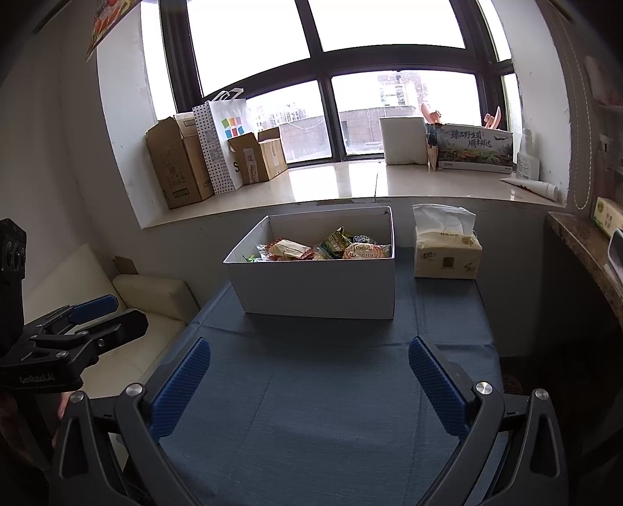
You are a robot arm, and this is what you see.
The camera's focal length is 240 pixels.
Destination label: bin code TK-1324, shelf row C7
1. Tell me the distance from the viewpoint to the spot at pixel (x=442, y=218). Answer in a sentence.
The camera depth at the spot at pixel (x=442, y=218) is 40.3 cm.
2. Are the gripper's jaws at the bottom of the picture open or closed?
The jaws are open, with a wide gap between the blue pads.
3. Distance of the spot at pixel (x=286, y=65) from the lens? Answer in a sentence.
The camera is separated from the spot at pixel (x=286, y=65) by 78.9 cm.
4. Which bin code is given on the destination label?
The bin code is TK-1324.
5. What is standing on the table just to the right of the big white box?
A pack of tissues
6. How far is it from the tissue pack at (x=446, y=253) over to the spot at pixel (x=286, y=65)? Answer in a sentence.
distance from the tissue pack at (x=446, y=253) to the spot at pixel (x=286, y=65) is roughly 103.5 cm
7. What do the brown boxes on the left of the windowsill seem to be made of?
They seem to be made of cardboard.
8. Which has the larger depth value, the tissue pack at (x=446, y=253) or the point at (x=474, y=152)? Answer in a sentence.
Looking at the tissue pack at (x=446, y=253) and the point at (x=474, y=152), the one further back is the point at (x=474, y=152).
